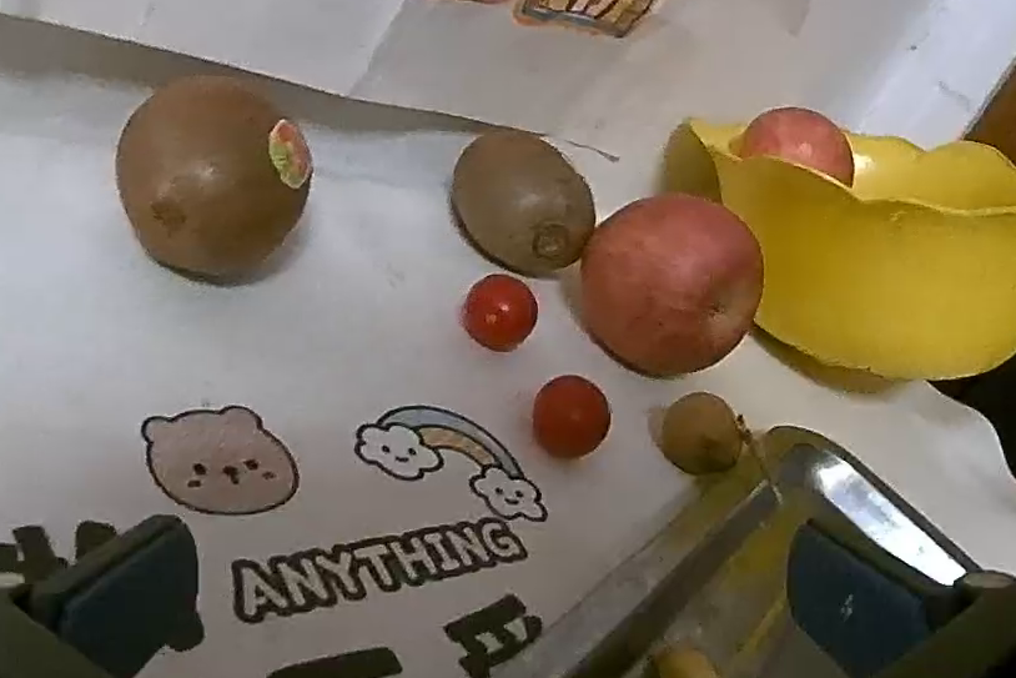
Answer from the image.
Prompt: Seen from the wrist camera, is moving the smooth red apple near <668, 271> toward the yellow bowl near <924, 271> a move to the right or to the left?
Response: Right

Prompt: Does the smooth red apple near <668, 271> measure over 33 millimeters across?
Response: Yes

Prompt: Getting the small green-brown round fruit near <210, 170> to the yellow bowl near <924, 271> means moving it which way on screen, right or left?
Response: Right

